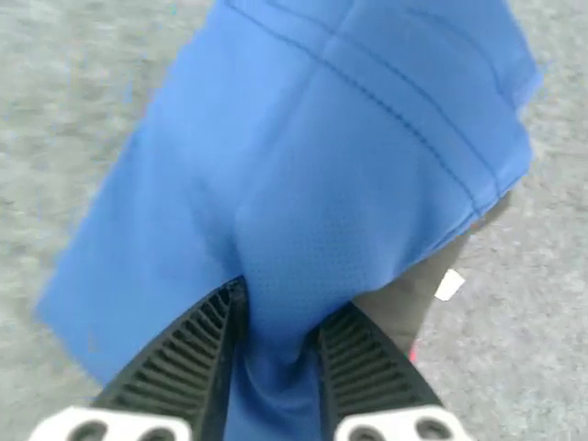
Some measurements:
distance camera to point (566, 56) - 32 centimeters
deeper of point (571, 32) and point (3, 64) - point (571, 32)
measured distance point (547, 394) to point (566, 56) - 26 centimeters
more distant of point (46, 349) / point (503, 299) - point (503, 299)
